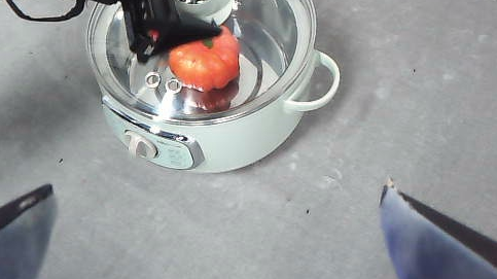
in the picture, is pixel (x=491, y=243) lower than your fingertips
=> Yes.
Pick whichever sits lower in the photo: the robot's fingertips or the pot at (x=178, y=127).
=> The robot's fingertips.
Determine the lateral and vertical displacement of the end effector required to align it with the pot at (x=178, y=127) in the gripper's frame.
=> 0.040 m left / 0.109 m down.
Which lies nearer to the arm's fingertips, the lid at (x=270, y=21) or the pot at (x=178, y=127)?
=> The pot.
